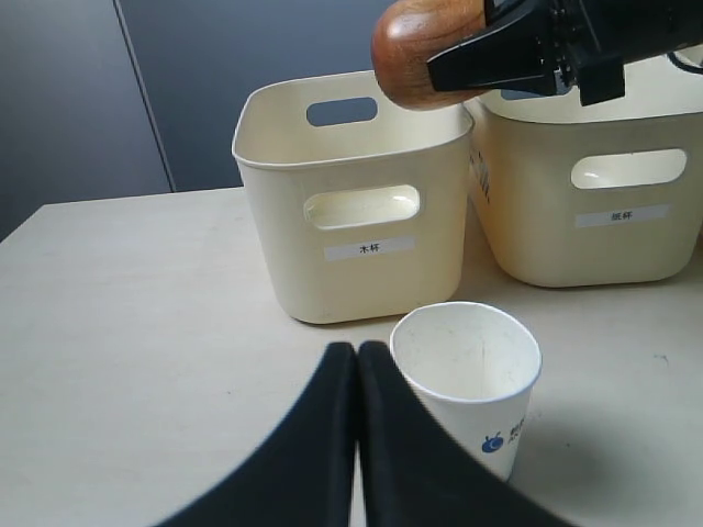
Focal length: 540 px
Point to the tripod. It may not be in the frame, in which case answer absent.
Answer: absent
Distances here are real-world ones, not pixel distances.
What's the spatial distance between point (44,216) and point (167,119)?
Answer: 38.9 cm
